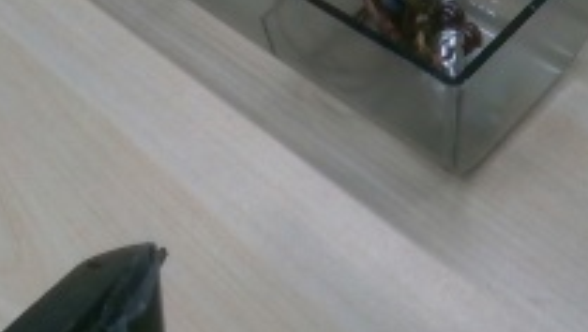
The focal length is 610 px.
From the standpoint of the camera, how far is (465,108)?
0.12m

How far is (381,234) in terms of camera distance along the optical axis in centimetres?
15.1

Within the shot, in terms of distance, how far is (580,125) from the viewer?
157mm

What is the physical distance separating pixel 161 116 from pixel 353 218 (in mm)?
67

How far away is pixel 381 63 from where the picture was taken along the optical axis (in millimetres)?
129

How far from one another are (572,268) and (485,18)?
8.0 cm

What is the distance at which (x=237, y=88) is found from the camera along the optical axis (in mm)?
185

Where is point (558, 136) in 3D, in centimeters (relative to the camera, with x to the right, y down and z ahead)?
(6.9, -0.8, 15.7)

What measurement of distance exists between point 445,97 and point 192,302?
0.08 meters

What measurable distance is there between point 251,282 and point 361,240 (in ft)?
0.10

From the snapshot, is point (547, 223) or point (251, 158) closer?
point (547, 223)

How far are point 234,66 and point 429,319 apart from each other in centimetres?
9.7

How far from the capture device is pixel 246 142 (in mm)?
174

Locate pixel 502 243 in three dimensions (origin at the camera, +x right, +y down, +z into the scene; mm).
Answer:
(51, 19, 144)

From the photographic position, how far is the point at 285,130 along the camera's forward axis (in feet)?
0.57

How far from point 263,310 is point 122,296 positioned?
6.8 cm

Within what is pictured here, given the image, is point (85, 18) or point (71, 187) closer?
point (71, 187)

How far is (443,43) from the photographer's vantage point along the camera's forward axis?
5.64 inches

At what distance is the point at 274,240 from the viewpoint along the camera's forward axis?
0.511ft

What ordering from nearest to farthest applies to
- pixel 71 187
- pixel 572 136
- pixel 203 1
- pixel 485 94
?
pixel 485 94 < pixel 572 136 < pixel 71 187 < pixel 203 1

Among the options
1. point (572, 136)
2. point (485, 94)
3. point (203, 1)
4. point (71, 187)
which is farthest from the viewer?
point (203, 1)

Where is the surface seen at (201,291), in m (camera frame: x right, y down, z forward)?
(-0.023, 0.031, 0.152)

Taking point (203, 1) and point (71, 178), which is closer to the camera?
point (71, 178)
